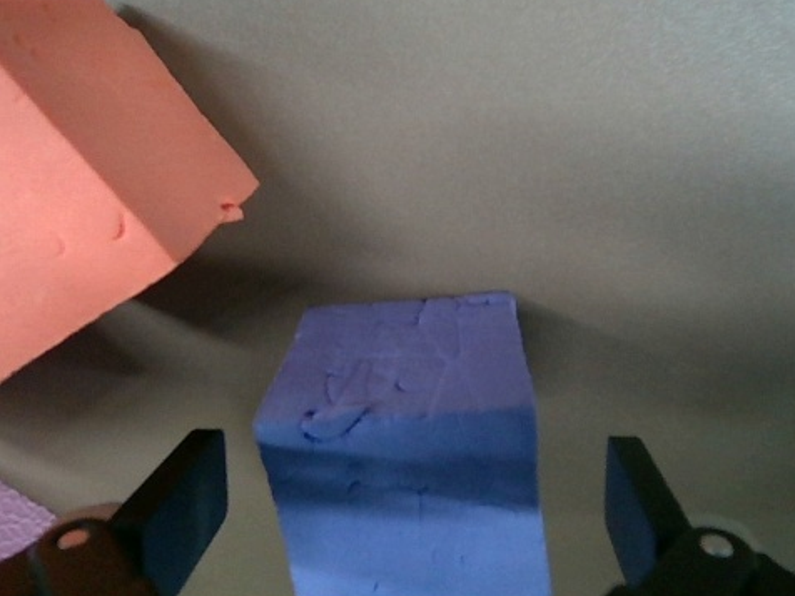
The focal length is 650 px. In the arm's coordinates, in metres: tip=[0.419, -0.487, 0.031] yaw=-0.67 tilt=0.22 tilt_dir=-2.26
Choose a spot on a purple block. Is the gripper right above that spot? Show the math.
Purple block: at (406, 466)
Going straight down, the gripper lands at: (417, 468)
Error right in the image: about -0.001 m
Error up in the image: about 0.016 m
Image right, in the arm's axes = (cos(yaw), sin(yaw)) = (cos(-0.67), sin(-0.67)) = (0.784, -0.621)
Image up, in the arm's axes = (-sin(yaw), cos(yaw)) = (0.621, 0.784)
Move = error right * image right + error up * image up = -0.001 * (0.784, -0.621) + 0.016 * (0.621, 0.784) = (0.009, 0.013) m
Goal = tip + move = (0.419, -0.487) + (0.009, 0.013) = (0.428, -0.474) m
Distance to move = sqrt(0.009^2 + 0.013^2) = 0.016 m
Lined up (within 0.02 m)? 0.016 < 0.02, so yes
